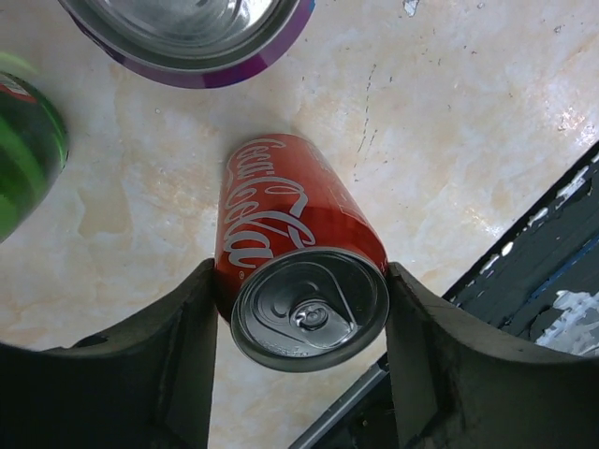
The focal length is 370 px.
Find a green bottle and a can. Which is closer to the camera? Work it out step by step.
Green bottle: at (34, 152), depth ~ 15.1 cm
Can: at (300, 256), depth ~ 11.4 cm
Depths: 11.4 < 15.1
Closer to the camera: can
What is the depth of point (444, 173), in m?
0.238
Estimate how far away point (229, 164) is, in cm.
19.4
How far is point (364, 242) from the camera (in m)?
0.124
